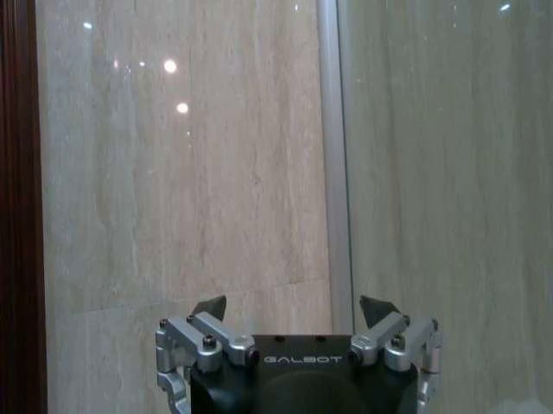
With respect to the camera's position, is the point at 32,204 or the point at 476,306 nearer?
the point at 32,204

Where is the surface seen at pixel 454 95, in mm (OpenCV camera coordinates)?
(425, -212, 684)

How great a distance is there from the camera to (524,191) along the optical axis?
743 mm

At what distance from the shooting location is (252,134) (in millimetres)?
549

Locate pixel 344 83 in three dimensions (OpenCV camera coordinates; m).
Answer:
(0.126, -0.190, 0.558)

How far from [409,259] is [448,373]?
264 mm

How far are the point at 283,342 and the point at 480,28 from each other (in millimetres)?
868

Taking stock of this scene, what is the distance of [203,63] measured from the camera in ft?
1.739

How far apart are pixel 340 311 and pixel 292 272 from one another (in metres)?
0.107

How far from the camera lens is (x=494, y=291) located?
0.704 m

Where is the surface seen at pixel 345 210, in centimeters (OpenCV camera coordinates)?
(12.6, 0.0, 55.1)

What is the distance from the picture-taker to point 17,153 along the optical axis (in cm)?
43.7

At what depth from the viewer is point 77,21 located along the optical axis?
1.572 feet

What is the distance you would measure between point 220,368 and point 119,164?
1.500 ft

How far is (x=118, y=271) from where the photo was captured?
0.483 m

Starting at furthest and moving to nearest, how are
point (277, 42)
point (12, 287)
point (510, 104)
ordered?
point (510, 104)
point (277, 42)
point (12, 287)

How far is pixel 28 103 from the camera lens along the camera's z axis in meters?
0.442

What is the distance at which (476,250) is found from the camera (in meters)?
0.692

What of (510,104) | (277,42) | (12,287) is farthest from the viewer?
(510,104)

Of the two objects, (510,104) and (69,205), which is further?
(510,104)

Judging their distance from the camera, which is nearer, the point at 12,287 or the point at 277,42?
the point at 12,287

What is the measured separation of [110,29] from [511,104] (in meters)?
0.944

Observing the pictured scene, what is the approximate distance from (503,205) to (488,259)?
11.6 centimetres
